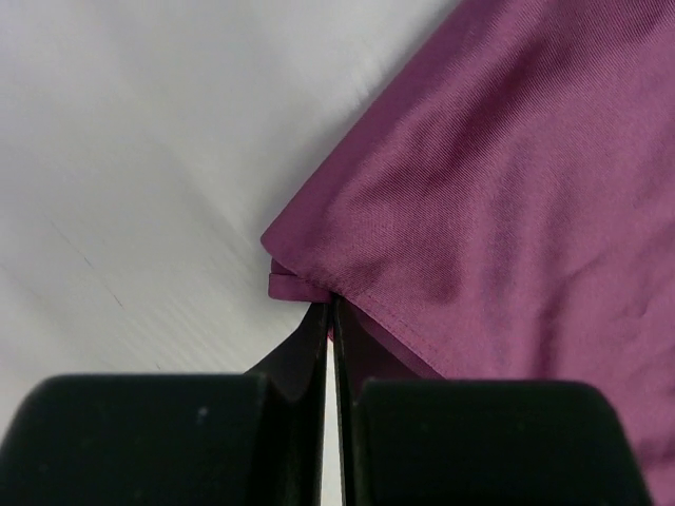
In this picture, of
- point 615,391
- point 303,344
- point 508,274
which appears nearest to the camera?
point 303,344

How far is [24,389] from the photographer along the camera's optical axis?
0.162 metres

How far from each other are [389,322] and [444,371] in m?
0.032

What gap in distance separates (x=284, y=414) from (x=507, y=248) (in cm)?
12.0

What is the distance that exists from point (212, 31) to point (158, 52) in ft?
0.057

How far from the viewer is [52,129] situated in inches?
5.08

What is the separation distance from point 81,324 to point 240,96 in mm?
103

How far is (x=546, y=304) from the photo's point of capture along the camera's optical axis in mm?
155

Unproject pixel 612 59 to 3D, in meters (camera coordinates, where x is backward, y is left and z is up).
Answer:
(-0.124, -0.081, 0.058)

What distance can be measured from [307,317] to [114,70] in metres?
0.094

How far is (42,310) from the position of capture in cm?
15.0

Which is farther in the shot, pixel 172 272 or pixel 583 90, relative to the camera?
pixel 172 272

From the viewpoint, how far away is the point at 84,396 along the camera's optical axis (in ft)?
0.108

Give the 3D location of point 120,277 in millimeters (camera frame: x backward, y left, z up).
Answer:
(-147, 79, -9)

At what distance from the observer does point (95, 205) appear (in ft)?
0.452

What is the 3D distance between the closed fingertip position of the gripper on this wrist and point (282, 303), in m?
0.019

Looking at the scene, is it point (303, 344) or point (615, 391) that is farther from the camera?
point (615, 391)

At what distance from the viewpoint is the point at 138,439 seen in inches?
1.22

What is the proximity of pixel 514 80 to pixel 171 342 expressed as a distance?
148 millimetres

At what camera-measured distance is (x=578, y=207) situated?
0.142m

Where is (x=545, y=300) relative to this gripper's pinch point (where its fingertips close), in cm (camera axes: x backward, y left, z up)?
(-0.5, -8.0, 0.0)

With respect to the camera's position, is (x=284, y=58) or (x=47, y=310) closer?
(x=284, y=58)

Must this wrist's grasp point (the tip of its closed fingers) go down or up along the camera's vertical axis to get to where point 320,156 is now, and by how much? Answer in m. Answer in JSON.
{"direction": "up", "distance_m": 0.050}

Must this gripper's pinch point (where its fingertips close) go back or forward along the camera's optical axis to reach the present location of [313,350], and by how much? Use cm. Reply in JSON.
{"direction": "back", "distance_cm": 5.5}

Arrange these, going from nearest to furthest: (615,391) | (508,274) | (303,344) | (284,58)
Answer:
1. (303,344)
2. (284,58)
3. (508,274)
4. (615,391)

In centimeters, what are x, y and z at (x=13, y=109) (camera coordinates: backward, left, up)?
(-12.7, 10.1, 4.4)

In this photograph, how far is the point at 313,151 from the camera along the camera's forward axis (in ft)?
0.443
